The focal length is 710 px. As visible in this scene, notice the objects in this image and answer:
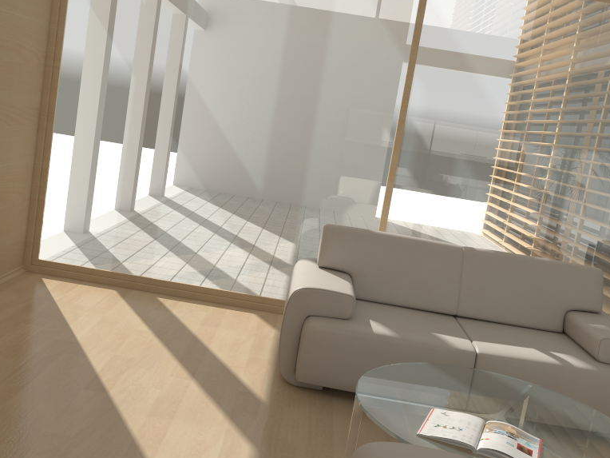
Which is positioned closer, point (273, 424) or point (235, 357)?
point (273, 424)

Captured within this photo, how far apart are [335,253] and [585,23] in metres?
2.48

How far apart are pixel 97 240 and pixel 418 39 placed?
2810 mm

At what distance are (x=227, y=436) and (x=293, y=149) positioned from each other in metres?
2.53

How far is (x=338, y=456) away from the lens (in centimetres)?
323

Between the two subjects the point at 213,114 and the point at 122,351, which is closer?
the point at 122,351

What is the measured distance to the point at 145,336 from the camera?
4361 mm

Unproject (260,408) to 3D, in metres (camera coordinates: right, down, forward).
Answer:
(-0.23, 0.91, 3.60)

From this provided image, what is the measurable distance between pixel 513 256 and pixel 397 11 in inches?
76.0

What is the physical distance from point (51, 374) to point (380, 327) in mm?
1736

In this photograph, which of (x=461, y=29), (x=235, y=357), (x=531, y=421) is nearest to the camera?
(x=531, y=421)

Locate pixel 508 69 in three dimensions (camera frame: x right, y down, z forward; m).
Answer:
(1.45, -1.14, 5.08)

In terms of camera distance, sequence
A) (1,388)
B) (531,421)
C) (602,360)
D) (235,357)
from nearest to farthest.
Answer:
(531,421) < (1,388) < (602,360) < (235,357)

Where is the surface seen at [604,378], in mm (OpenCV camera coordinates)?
(1568, 783, 3791)

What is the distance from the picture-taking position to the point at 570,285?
4.43 meters

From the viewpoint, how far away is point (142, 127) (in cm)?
521

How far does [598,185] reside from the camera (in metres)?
5.20

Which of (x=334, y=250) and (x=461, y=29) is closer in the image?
(x=334, y=250)

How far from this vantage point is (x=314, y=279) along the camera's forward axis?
13.4 ft

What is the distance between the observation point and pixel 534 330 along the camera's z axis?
437 centimetres

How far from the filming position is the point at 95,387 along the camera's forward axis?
3505 millimetres

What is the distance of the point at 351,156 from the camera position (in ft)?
17.1

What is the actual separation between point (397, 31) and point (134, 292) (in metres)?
2.72
